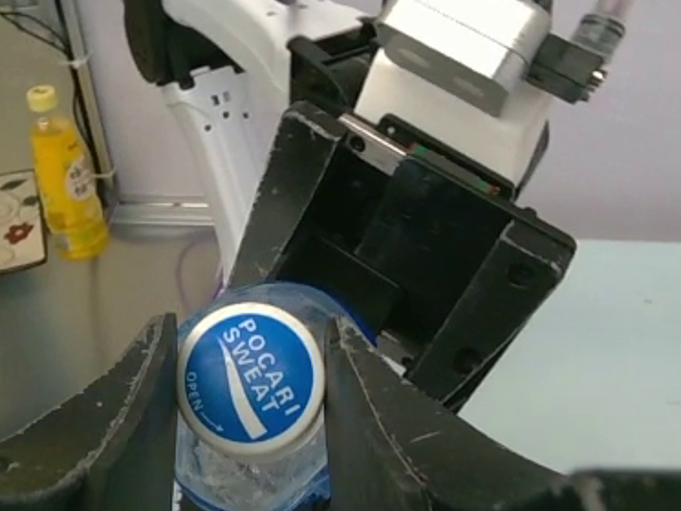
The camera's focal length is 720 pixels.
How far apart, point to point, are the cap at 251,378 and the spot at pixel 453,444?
That's roughly 1.3 in.

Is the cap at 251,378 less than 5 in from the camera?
Yep.

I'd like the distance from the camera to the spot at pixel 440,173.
The depth is 9.0 in.

